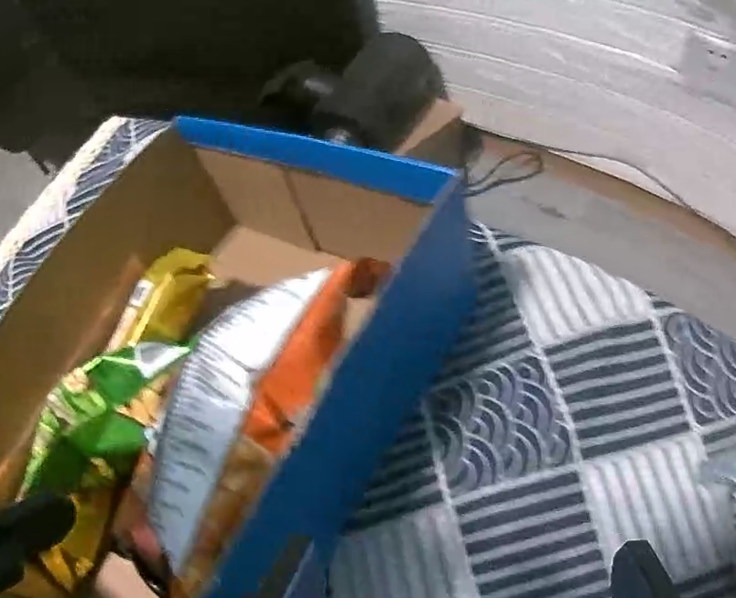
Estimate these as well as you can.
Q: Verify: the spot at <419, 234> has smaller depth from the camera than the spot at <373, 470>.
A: Yes.
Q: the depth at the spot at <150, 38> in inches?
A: 24 in.
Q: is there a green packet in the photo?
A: yes, there is.
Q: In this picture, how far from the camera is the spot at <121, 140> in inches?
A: 22 in.
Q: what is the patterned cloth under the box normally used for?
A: it's normally used to cover and protect a surface like a table.
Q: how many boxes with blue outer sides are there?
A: there is one.
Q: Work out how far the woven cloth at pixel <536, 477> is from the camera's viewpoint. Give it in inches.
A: 10 in.
